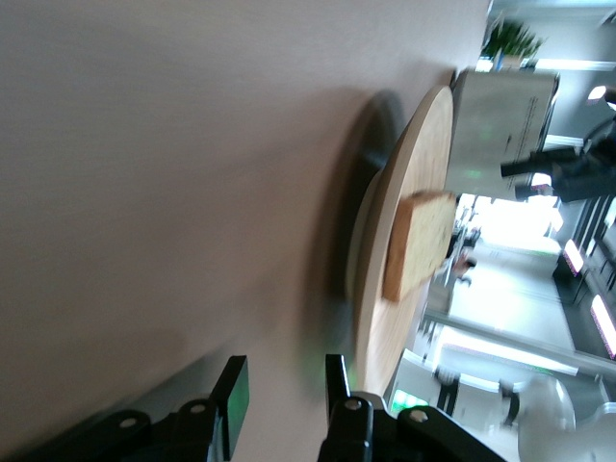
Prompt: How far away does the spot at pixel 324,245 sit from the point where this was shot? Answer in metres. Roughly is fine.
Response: 0.26 m, roughly.

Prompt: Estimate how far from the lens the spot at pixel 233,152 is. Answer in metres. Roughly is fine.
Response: The camera is 0.14 m from the spot at pixel 233,152.

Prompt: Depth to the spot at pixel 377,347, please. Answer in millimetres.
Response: 330 mm from the camera.

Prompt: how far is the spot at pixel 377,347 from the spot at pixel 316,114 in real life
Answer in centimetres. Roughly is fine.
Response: It comes to 22 cm.

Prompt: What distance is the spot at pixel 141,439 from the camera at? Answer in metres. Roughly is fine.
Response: About 0.11 m from the camera.

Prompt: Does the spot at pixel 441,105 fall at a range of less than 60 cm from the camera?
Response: yes

